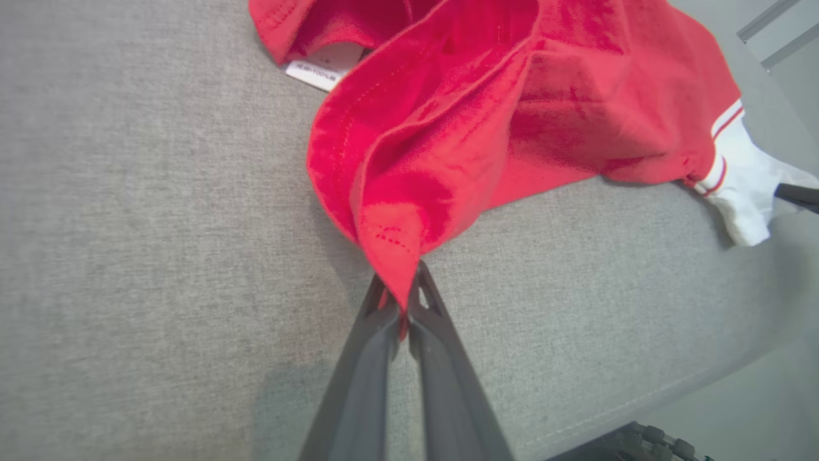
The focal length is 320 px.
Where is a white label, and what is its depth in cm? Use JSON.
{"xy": [325, 66], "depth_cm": 14.9}
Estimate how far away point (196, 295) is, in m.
0.110
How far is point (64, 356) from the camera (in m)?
0.095
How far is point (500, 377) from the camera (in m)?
0.141
